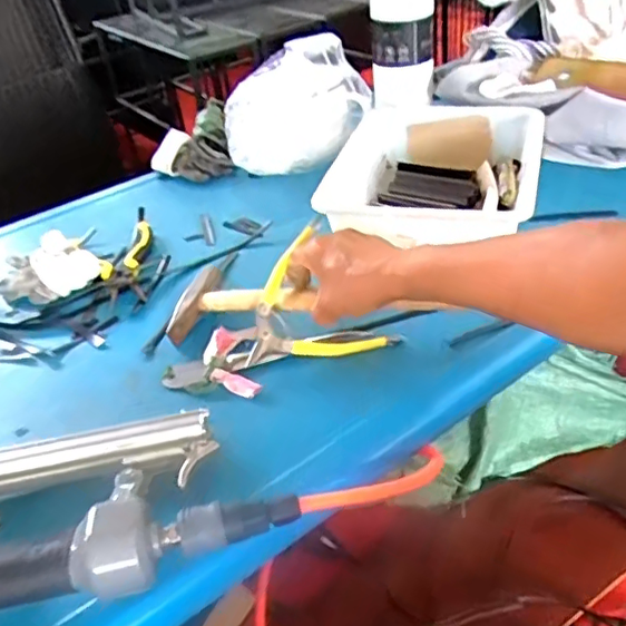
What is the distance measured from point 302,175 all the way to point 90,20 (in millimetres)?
1400

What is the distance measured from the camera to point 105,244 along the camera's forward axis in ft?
2.445

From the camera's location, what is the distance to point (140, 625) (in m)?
0.382

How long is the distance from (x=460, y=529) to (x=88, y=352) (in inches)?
23.28

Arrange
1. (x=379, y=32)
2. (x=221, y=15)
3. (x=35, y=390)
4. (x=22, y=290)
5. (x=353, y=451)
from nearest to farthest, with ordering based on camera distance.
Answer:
(x=353, y=451) < (x=35, y=390) < (x=22, y=290) < (x=379, y=32) < (x=221, y=15)

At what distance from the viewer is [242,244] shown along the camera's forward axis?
28.14 inches

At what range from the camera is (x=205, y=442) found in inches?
17.83

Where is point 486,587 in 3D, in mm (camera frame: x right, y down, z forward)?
(231, 366, 861)

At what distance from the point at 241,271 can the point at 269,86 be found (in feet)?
0.942

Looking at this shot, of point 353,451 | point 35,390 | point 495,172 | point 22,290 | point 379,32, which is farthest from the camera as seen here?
point 379,32

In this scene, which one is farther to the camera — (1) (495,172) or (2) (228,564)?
(1) (495,172)

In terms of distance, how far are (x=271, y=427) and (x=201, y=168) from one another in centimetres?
48.4

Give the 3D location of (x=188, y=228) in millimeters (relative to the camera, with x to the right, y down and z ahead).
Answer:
(-146, -99, 761)

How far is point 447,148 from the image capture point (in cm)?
80.2

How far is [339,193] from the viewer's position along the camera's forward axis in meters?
0.899

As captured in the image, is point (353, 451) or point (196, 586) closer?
point (196, 586)

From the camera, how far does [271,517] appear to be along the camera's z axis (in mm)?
395

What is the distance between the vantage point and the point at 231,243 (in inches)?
28.32

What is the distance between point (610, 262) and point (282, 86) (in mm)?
571

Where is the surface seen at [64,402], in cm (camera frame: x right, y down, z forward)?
(-20.9, 7.5, 54.3)

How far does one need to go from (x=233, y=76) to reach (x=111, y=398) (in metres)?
1.768

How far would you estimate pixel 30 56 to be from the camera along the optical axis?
69.44 inches

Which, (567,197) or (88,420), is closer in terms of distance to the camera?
(88,420)
